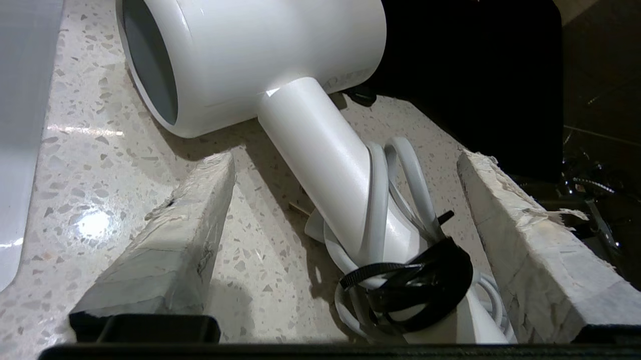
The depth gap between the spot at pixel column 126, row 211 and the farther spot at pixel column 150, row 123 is forty-three millimetres.
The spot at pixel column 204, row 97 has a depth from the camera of two hundred thirty-eight millimetres.
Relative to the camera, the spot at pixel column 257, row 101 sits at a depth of two hundred seventy millimetres.
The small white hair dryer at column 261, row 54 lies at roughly two hundred forty-six millimetres from the camera.
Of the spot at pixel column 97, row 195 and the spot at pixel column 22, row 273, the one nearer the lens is the spot at pixel column 22, row 273.
